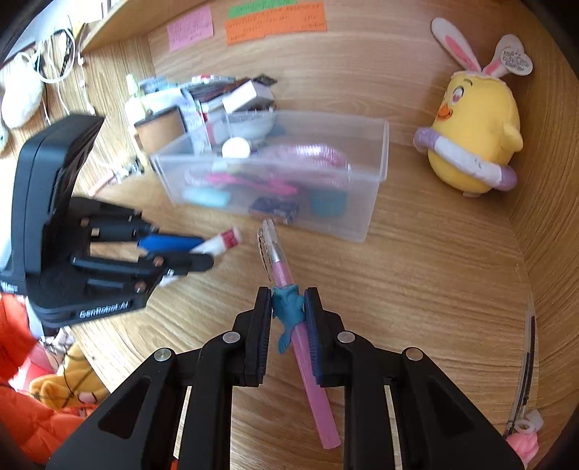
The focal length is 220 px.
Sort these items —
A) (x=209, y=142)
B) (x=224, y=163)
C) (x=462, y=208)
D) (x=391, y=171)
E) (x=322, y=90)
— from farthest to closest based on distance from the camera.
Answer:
(x=322, y=90), (x=209, y=142), (x=391, y=171), (x=462, y=208), (x=224, y=163)

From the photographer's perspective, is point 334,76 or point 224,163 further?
point 334,76

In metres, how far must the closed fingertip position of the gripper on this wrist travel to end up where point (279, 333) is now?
0.036

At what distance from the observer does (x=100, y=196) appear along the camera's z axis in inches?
14.45

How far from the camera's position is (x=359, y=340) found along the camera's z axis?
7.5 cm

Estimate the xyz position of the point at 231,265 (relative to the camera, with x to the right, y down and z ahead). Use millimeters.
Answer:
(-49, 23, 199)

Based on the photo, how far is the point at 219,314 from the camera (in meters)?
0.165

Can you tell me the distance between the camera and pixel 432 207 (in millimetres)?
225

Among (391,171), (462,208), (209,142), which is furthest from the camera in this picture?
(209,142)

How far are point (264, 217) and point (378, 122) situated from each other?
7.44 inches

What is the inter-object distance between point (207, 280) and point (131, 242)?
0.077 meters

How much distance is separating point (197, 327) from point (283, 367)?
0.243 ft

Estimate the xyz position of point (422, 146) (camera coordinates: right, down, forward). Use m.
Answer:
(0.187, -0.128, 0.245)

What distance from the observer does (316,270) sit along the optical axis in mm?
185

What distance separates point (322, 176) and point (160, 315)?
17.9 cm

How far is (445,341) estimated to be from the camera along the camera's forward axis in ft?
0.403

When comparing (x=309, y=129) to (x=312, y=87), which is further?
(x=312, y=87)

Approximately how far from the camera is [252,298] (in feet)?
0.569

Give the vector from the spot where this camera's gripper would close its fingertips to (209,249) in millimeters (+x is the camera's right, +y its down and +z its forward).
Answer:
(-63, -29, 47)

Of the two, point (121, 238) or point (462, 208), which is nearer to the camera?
point (121, 238)

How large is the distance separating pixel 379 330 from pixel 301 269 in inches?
3.24

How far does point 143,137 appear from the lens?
1.025ft

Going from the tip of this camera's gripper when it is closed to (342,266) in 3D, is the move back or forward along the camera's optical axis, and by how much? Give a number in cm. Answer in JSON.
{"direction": "forward", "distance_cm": 5.7}

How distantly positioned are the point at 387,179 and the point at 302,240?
15.8 centimetres

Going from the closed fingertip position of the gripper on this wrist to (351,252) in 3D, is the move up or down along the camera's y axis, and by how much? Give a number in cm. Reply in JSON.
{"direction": "up", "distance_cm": 2.6}

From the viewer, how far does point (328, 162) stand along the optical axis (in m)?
0.167

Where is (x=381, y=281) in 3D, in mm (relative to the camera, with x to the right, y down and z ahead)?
(79, 34, 169)
